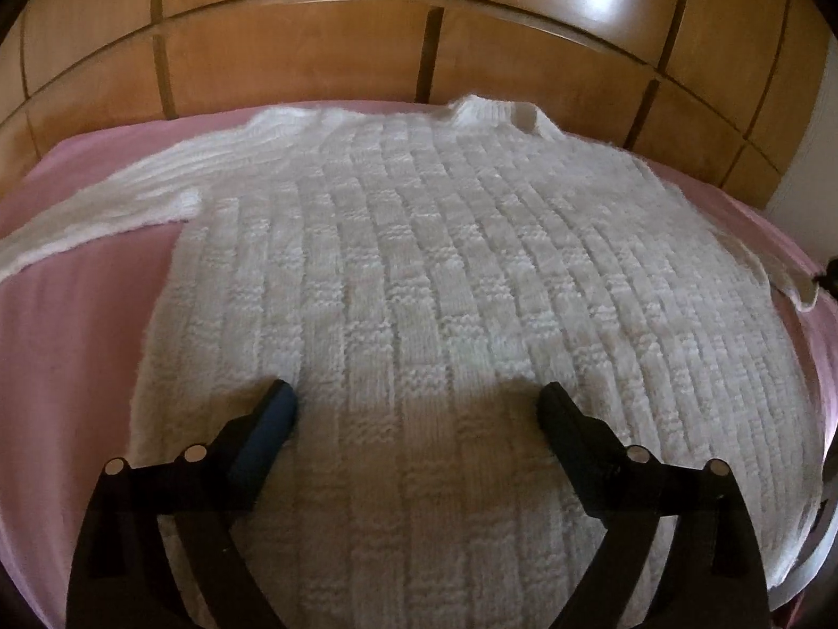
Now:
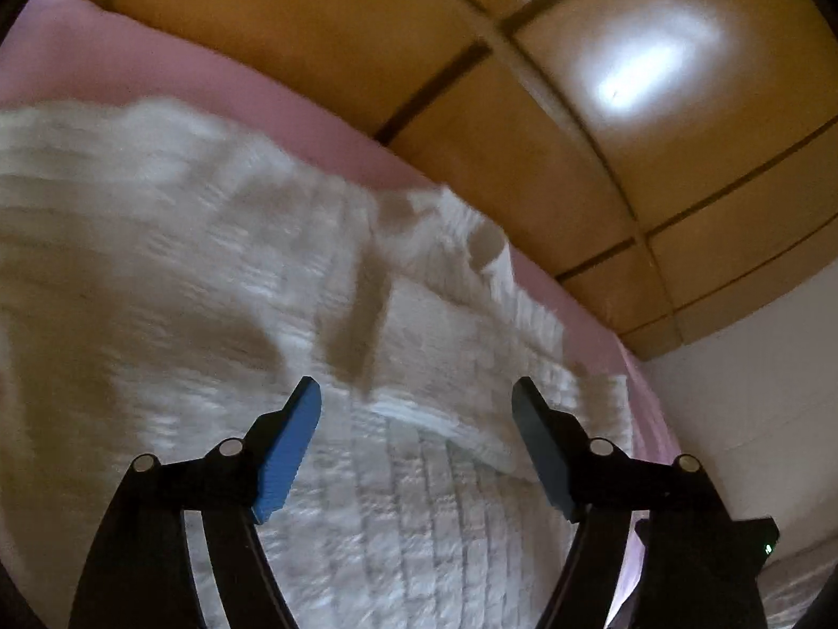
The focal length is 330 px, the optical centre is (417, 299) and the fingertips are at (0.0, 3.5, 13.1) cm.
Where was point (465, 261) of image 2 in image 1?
[513, 129]
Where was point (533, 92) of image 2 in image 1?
[503, 17]
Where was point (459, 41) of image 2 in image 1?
[423, 16]
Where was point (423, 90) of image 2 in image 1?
[426, 56]
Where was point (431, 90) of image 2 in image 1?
[430, 53]
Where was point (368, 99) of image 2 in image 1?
[398, 82]
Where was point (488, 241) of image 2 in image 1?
[524, 113]
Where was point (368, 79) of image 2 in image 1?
[389, 68]
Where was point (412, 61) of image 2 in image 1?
[406, 44]
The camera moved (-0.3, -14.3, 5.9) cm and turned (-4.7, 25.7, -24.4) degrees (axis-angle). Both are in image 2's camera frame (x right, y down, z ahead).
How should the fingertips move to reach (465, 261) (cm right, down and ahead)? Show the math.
In image 1: (513, 129)
Lens distortion: too large to triangulate
Estimated depth ≈ 24.4 cm
Right of the camera = (x - centre x) × depth / focal length = (465 - 417) × 24.4 / 330 = 3.5 cm
Down from the camera = (y - centre y) × depth / focal length = (261 - 299) × 24.4 / 330 = -2.8 cm
Offset = (right, down, depth) - fingertips = (3.5, -2.8, 24.4) - (0.0, 3.5, 13.1) = (3.5, -6.3, 11.3) cm
Between the fingers? no
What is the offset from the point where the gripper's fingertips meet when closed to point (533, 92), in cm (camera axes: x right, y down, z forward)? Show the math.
In image 1: (503, 17)
Lens distortion: too large to triangulate
Estimated depth ≈ 24.2 cm
Right of the camera ≈ 10.5 cm
Down from the camera ≈ -18.6 cm
Offset = (right, down, depth) - fingertips = (10.5, -18.6, 24.2) - (0.0, 3.5, 13.1) = (10.5, -22.1, 11.1) cm
Between the fingers? no
